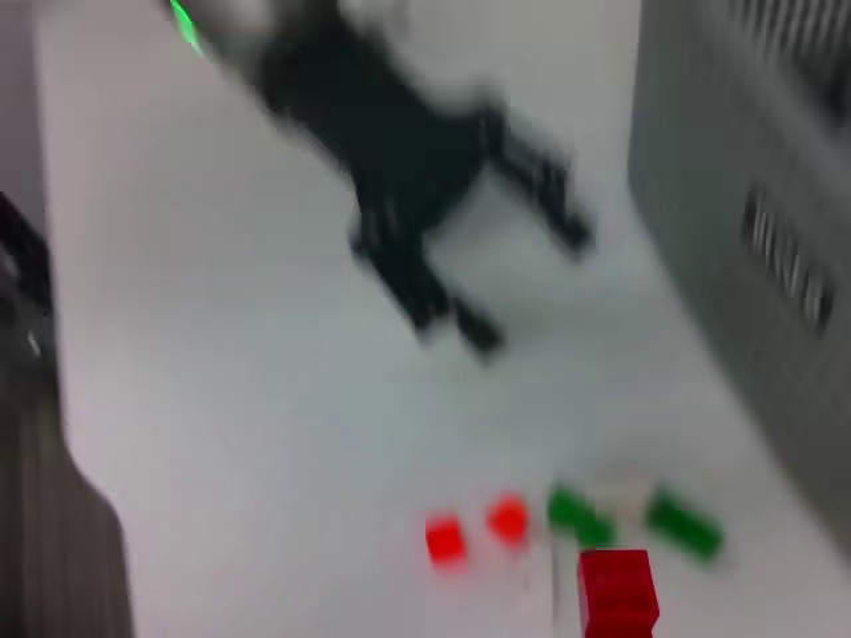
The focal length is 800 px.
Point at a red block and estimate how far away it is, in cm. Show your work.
Location: (444, 537)
Opposite edges: (441, 517), (450, 562)
Size in the image = √((450 − 441)² + (562 − 517)²) = 46 px
Physical size ≈ 2.0 cm
Distance = focal length × physical size / size in the image = 800 × 2.0 / 46 = 34.8 cm
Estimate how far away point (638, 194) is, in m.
0.425
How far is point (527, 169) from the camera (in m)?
0.350
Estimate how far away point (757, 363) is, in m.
0.343
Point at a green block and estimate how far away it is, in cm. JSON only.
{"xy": [572, 515], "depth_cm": 34.8}
